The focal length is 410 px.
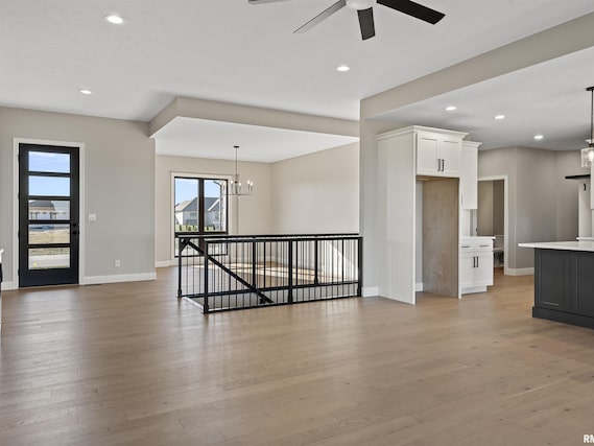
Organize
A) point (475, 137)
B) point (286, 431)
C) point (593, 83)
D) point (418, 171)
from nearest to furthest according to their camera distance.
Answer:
point (286, 431) → point (593, 83) → point (418, 171) → point (475, 137)

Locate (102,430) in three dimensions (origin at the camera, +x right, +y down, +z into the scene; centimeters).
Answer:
(-108, 115, 225)

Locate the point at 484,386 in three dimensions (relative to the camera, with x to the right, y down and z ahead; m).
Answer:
(1.31, 1.14, 2.91)

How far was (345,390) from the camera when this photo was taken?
2.83 m

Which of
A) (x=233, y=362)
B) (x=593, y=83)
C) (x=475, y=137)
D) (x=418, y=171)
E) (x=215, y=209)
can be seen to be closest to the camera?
(x=233, y=362)

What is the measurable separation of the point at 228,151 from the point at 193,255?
9.51 ft

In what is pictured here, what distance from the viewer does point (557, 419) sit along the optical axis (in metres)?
2.46

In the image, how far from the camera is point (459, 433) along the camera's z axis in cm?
227

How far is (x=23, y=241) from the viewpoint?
6.72 meters

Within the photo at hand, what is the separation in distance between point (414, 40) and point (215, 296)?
4.21 meters

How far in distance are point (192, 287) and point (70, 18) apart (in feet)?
14.6

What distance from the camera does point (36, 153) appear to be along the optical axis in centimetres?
688

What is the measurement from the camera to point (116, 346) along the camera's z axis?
147 inches

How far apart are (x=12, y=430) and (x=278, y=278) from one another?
19.0ft

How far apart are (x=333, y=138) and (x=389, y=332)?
4.61m

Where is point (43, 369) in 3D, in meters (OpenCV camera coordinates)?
(-1.99, 1.14, 3.15)

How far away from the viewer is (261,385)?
2882mm

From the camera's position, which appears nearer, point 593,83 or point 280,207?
point 593,83

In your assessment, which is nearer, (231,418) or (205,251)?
(231,418)

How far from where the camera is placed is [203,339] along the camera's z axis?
3.95 meters

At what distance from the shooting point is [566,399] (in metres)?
2.74

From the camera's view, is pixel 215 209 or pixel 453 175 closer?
pixel 453 175

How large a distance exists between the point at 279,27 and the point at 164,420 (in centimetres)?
340
